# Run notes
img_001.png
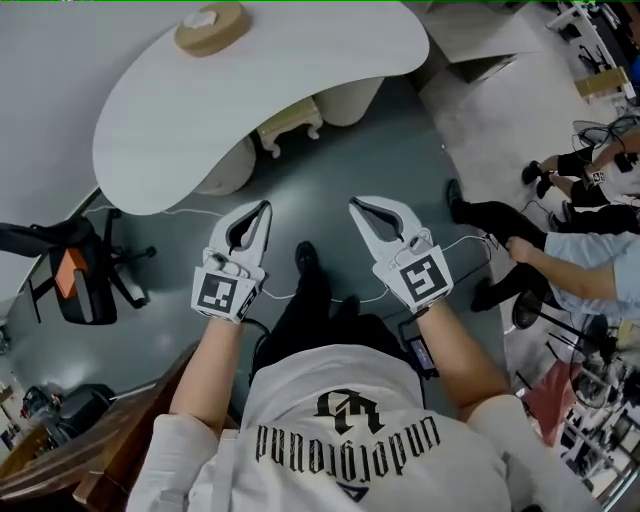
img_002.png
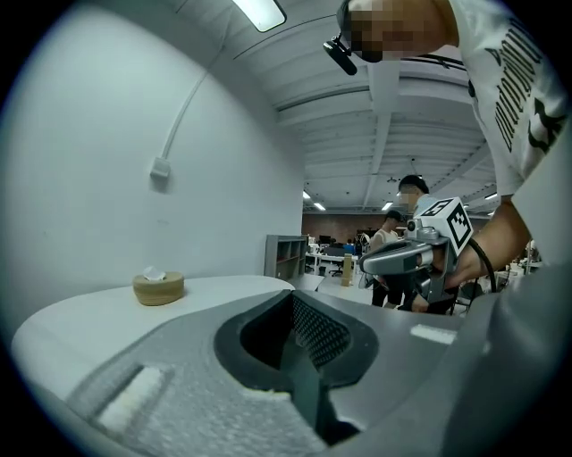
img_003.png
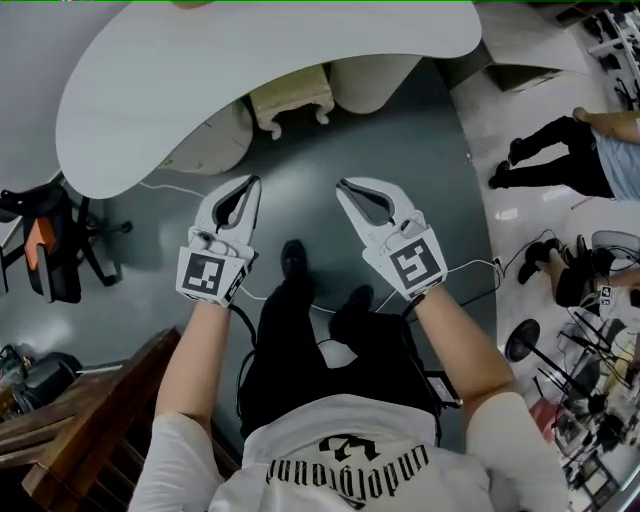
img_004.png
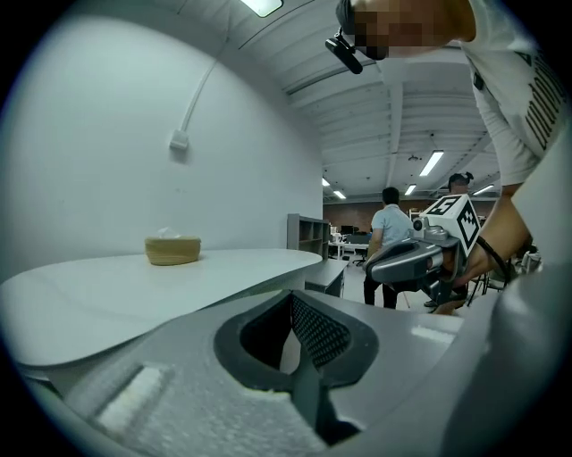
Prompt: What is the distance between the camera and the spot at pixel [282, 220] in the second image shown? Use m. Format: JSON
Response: {"value_m": 1.72}

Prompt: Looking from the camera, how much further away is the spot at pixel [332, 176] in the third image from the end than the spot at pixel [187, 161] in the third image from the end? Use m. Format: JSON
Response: {"value_m": 2.50}

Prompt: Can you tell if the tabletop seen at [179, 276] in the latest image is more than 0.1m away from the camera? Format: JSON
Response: {"value": true}

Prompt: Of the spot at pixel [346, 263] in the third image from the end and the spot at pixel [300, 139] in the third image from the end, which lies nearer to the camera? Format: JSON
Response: {"value": "spot at pixel [300, 139] in the third image from the end"}

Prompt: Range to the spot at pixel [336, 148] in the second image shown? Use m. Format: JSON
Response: {"value_m": 2.20}

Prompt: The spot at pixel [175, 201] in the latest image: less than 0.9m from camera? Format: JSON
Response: {"value": true}

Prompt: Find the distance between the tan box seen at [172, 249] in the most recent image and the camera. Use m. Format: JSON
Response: {"value_m": 0.40}

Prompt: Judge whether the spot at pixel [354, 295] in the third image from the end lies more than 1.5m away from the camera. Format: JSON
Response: {"value": true}

